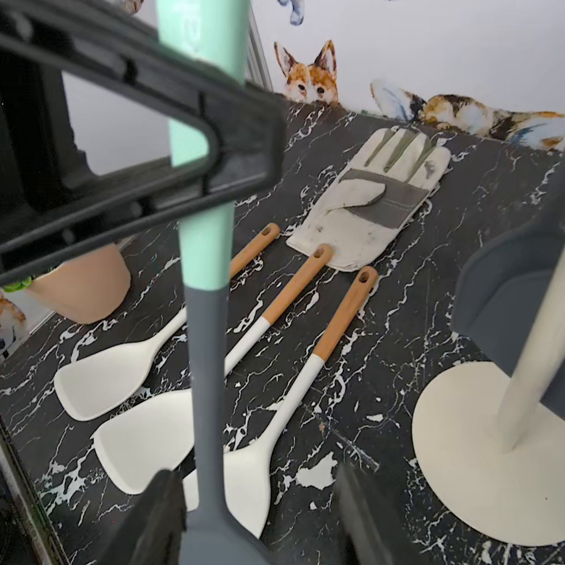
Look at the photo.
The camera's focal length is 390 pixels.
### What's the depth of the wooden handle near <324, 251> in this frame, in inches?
Roughly 19.5 inches from the viewpoint.

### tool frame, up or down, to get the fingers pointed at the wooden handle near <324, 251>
You'd move down.

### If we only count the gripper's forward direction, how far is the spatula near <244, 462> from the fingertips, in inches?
7.7 inches or so.

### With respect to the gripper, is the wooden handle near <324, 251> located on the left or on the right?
Right, judging by the image.

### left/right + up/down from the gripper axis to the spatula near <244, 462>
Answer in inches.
Go 0.7 inches left and 9.4 inches down.

